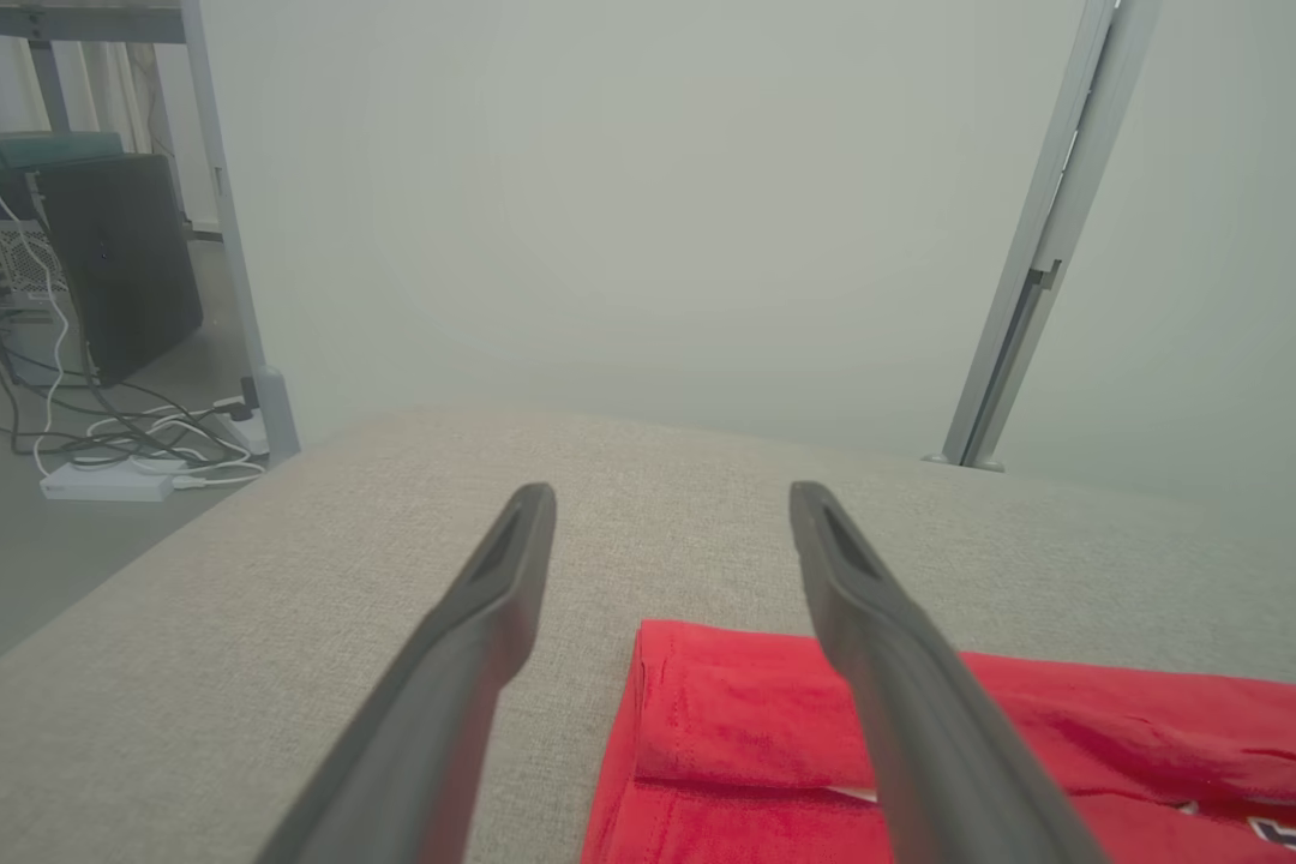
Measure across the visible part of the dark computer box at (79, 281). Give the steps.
Physical size ≈ 42.6 cm
Edge pixels: (53, 164), (103, 384)
Size in pixels = √((103 - 53)² + (384 - 164)²) = 226 px
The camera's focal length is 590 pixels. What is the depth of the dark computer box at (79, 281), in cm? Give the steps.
Depth = focal length · physical size / size in pixels = 590 · 42.6 / 226 = 111.2 cm
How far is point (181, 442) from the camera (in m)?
1.126
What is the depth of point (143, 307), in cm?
131.8
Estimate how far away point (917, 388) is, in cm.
73.9
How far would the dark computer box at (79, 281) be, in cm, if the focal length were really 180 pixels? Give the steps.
Depth = focal length · physical size / size in pixels = 180 · 42.6 / 226 = 33.9 cm
